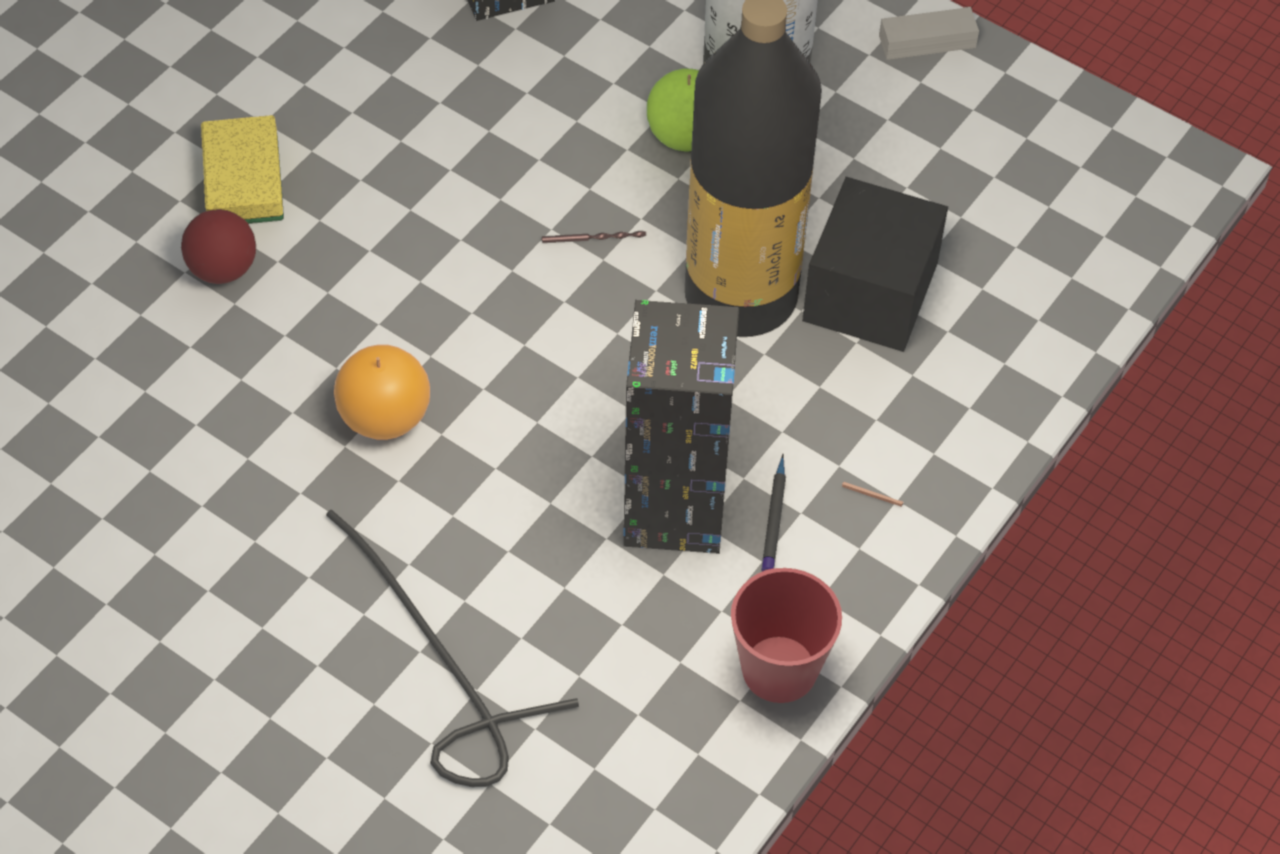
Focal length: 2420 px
[request] Would you say the sponge at (x=243, y=168) is behind the box at (x=678, y=424), depth-wise, from the camera's view? Answer yes or no.
[reply] yes
[request] Would you say the ball at (x=218, y=246) is behind the spot at pixel (x=1198, y=320), depth-wise, from the camera's view? Answer yes or no.
[reply] no
[request] Would you say the bottle at (x=752, y=171) is behind the spot at pixel (x=983, y=3), depth-wise, from the camera's view? Answer yes or no.
[reply] no
[request] Would you say the spot at pixel (x=664, y=109) is behind the spot at pixel (x=1247, y=478), depth-wise, from the camera's view? Answer yes or no.
[reply] no
[request] Would you say the spot at pixel (x=1022, y=753) is behind the spot at pixel (x=733, y=275), depth-wise, from the camera's view? Answer yes or no.
[reply] yes
[request] How far from the camera would you say the spot at pixel (x=234, y=194) is, in feet? Number only.
[reply] 6.2
[request] how far is the box at (x=678, y=424) from the bottle at (x=752, y=171) in real life
Use feet. Number only.
[reply] 0.7
[request] need distance the ball at (x=218, y=246) to the sponge at (x=243, y=168)
Use feet. Number only.
[reply] 0.3
